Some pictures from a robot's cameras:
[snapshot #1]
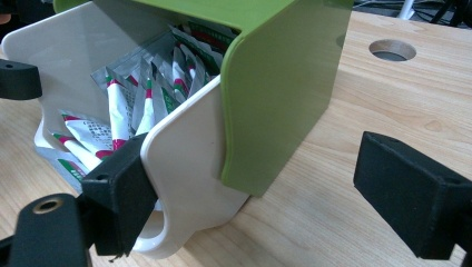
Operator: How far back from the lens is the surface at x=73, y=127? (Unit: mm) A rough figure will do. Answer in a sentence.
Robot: The surface at x=73, y=127 appears at a camera distance of 163 mm.
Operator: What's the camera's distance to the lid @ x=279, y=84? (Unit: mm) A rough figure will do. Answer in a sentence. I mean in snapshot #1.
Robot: The distance between the lens and the lid @ x=279, y=84 is 122 mm.
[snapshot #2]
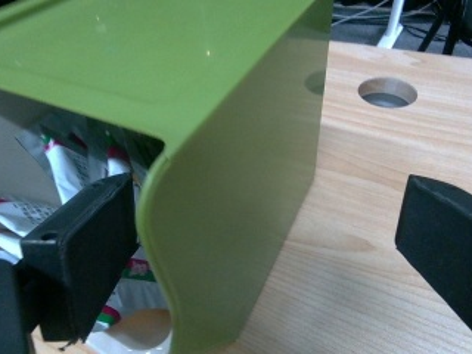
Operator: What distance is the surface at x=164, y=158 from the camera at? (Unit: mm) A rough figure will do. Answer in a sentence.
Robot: Along the camera's viewing axis, the surface at x=164, y=158 is 67 mm out.
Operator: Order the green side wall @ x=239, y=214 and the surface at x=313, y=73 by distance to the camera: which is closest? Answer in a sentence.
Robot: In this photo, of the green side wall @ x=239, y=214 and the surface at x=313, y=73, the one closer to the camera is the green side wall @ x=239, y=214.
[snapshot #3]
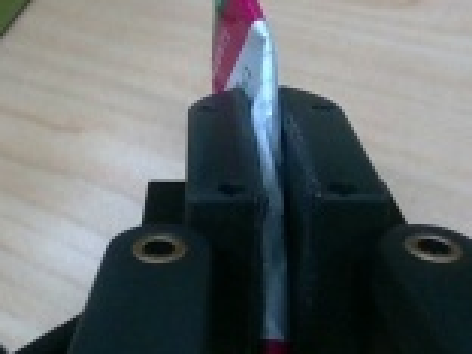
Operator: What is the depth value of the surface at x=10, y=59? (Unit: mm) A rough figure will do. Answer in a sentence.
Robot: The range from the camera to the surface at x=10, y=59 is 216 mm.
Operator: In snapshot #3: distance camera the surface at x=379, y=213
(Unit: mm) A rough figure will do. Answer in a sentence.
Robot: The depth of the surface at x=379, y=213 is 80 mm.
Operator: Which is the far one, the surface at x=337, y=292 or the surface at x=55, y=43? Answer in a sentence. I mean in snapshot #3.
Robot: Out of the surface at x=337, y=292 and the surface at x=55, y=43, the one further from the camera is the surface at x=55, y=43.
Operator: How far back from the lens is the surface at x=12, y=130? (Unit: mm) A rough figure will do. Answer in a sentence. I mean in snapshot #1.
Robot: Relative to the camera, the surface at x=12, y=130 sits at a depth of 264 mm.
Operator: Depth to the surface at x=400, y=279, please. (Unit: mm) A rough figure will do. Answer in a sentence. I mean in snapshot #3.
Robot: In camera coordinates, the surface at x=400, y=279 has a depth of 70 mm.
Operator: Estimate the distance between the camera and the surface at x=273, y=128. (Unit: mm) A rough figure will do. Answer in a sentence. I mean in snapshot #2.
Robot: The surface at x=273, y=128 lies at roughly 118 mm from the camera.
